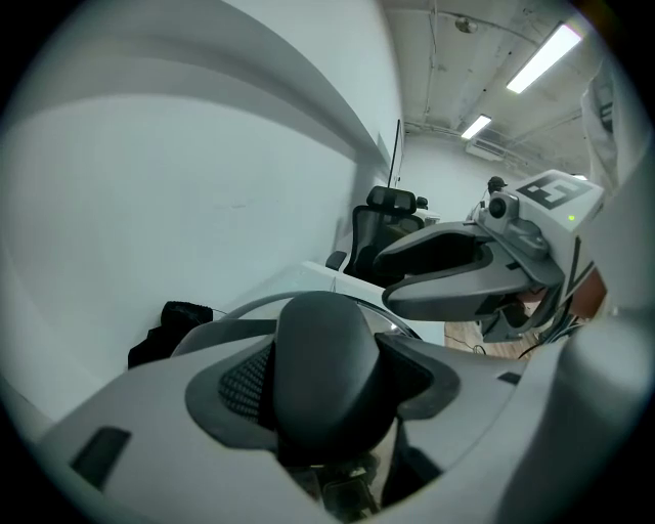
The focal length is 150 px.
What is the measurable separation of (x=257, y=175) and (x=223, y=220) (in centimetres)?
18.2

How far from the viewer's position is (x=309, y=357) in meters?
0.080

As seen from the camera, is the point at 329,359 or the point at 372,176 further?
the point at 372,176

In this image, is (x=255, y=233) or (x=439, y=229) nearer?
(x=439, y=229)

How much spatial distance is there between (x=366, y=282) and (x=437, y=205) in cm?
463.3

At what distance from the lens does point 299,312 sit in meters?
0.104

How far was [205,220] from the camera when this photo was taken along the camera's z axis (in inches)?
13.15

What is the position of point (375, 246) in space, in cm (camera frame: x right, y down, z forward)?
(35.7, -10.6, 110.8)

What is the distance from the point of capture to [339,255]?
0.925 m

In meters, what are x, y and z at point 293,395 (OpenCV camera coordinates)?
(-0.018, 0.071, 0.065)

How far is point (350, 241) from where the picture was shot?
1.610 m

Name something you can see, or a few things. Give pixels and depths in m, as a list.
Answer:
- handle (322,358): 0.080 m

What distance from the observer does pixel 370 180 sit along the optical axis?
174.3 centimetres

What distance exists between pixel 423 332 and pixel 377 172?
2.125m

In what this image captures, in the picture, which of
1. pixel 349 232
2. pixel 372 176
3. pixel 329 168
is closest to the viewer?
pixel 329 168

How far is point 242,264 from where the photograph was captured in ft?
1.599

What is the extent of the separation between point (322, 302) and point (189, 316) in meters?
0.386

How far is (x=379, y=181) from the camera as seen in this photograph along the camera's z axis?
218.4 cm
